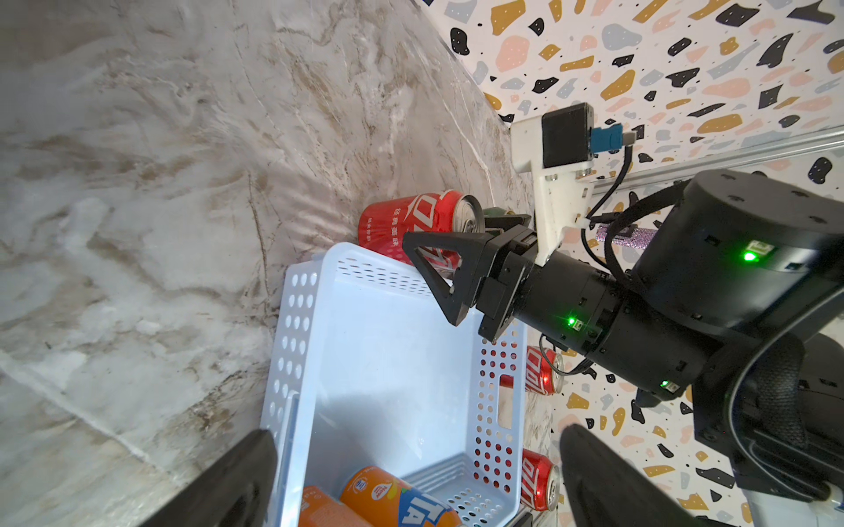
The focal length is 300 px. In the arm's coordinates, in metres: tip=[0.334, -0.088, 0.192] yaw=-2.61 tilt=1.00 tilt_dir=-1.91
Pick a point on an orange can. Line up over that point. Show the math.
Orange can: pixel (379, 496)
Going straight down, the gripper lands at: (225, 369)
Gap right in the picture ~ 0.107 m
Gap up in the picture ~ -0.110 m
Picture right, in the arm's axes = (cos(yaw), sin(yaw)) = (cos(-2.61), sin(-2.61)) = (-0.862, -0.507)
Picture up, in the arm's axes = (-sin(yaw), cos(yaw)) = (0.507, -0.862)
Move = gap right * picture right + gap up * picture up = 0.107 * (-0.862, -0.507) + (-0.110) * (0.507, -0.862) = (-0.148, 0.041) m
Goal = tip + move = (0.334, -0.088) + (-0.148, 0.041) = (0.186, -0.047) m
Distance to move = sqrt((-0.148)**2 + 0.041**2) = 0.154 m
Lined up before moving (within 0.02 m)? 0.154 >= 0.02, so no
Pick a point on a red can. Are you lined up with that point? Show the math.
Red can: pixel (449, 211)
Going straight down, the gripper lands at: (225, 369)
Gap right in the picture ~ 0.112 m
Gap up in the picture ~ 0.110 m
Picture right, in the arm's axes = (cos(yaw), sin(yaw)) = (cos(-2.61), sin(-2.61)) = (-0.862, -0.507)
Picture up, in the arm's axes = (-sin(yaw), cos(yaw)) = (0.507, -0.862)
Move = gap right * picture right + gap up * picture up = 0.112 * (-0.862, -0.507) + 0.110 * (0.507, -0.862) = (-0.041, -0.152) m
Goal = tip + move = (0.334, -0.088) + (-0.041, -0.152) = (0.293, -0.240) m
Distance to move = sqrt((-0.041)**2 + (-0.152)**2) = 0.157 m
Lined up (within 0.02 m)? 0.157 >= 0.02, so no
